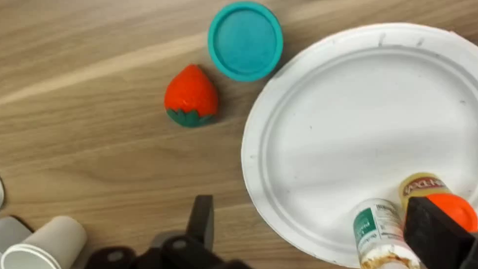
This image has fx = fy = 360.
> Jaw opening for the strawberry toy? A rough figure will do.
44 millimeters
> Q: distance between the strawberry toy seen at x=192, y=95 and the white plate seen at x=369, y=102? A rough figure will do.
142 millimeters
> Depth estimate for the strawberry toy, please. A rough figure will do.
275 millimeters
